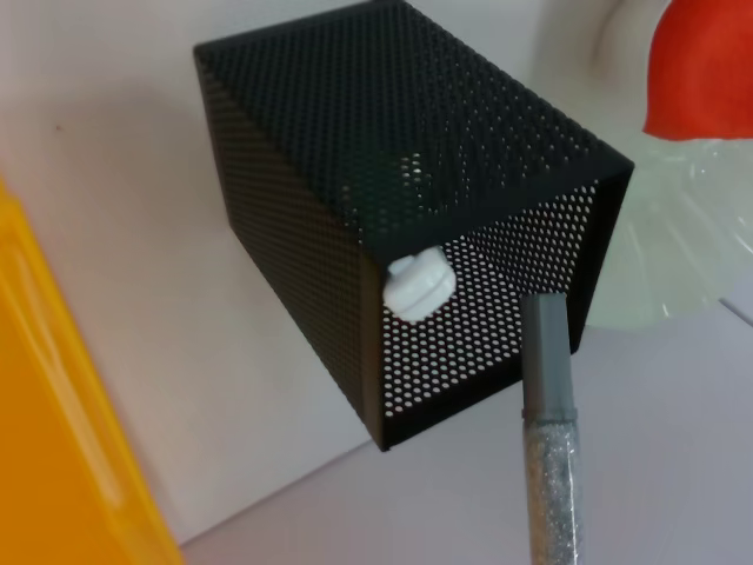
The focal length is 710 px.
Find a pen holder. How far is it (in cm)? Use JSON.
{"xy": [354, 178], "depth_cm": 16.4}
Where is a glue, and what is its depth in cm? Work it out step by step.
Position in the image: (417, 287)
Opposite edges: (383, 303), (452, 269)
Size in the image = sqrt((452 - 383)^2 + (303 - 269)^2) = 77 px
Physical size ≈ 1.6 cm
Distance from the camera = focal length * physical size / size in the image = 710 * 1.6 / 77 = 14.8 cm
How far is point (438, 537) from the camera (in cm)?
36.3
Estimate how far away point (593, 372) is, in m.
0.428
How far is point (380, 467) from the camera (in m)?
0.392
